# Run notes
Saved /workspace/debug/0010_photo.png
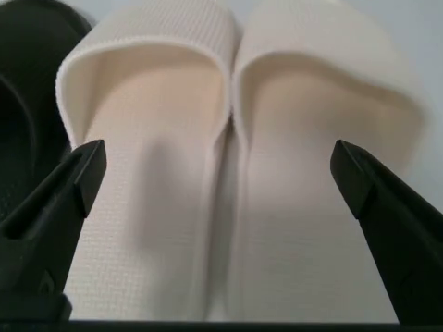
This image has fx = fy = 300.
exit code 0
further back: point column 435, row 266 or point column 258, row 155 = point column 258, row 155
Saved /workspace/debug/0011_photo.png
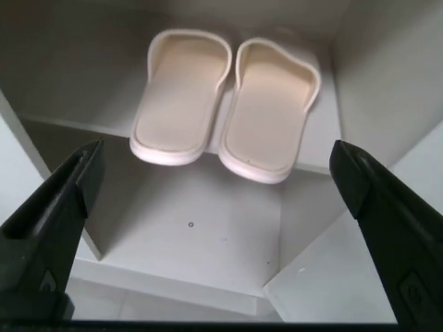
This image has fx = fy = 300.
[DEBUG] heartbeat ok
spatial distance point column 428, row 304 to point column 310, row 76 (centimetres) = 22.3
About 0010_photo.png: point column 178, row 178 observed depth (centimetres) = 16.1
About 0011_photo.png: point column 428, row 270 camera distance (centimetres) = 7.7
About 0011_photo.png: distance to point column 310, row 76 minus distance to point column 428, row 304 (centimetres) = 19.2
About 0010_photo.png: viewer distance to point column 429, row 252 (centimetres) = 7.7
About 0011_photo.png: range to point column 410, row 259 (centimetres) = 8.3
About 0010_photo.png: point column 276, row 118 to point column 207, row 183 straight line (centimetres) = 5.7
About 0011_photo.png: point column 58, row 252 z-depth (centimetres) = 8.1
